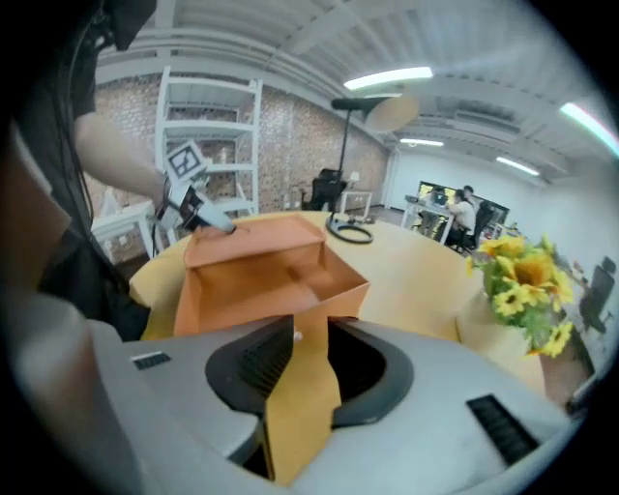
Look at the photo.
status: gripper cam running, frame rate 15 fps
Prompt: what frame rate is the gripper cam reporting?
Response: 15 fps

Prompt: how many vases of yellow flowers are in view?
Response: There is one vase of yellow flowers.

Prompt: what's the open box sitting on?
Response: A yellow tabletop

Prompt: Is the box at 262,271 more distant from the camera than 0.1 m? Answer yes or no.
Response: yes

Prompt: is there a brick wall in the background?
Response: Yes, there's a brick wall in the background.

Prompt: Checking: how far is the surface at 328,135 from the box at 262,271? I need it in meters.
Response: 3.27 m

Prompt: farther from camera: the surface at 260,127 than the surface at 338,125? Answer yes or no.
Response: no

